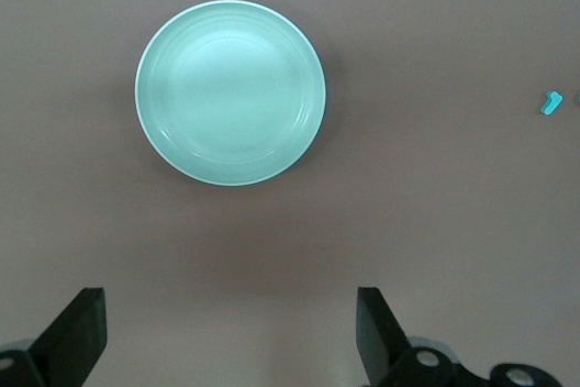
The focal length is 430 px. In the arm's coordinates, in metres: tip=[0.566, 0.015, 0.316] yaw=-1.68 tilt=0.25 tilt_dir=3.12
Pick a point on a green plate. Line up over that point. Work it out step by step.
Green plate: at (229, 91)
Going straight down, the gripper lands at: (242, 94)
Gap right in the image ~ -0.014 m
Gap up in the image ~ 0.003 m
Image right, in the arm's axes = (cos(yaw), sin(yaw)) = (cos(-1.68), sin(-1.68)) = (-0.109, -0.994)
Image up, in the arm's axes = (-sin(yaw), cos(yaw)) = (0.994, -0.109)
Move = gap right * image right + gap up * image up = -0.014 * (-0.109, -0.994) + 0.003 * (0.994, -0.109) = (0.005, 0.014) m
New position = tip + move = (0.566, 0.015) + (0.005, 0.014) = (0.571, 0.029) m
Distance to move = sqrt(0.005**2 + 0.014**2) = 0.015 m
Lined up already (within 0.02 m)? 0.015 < 0.02, so yes
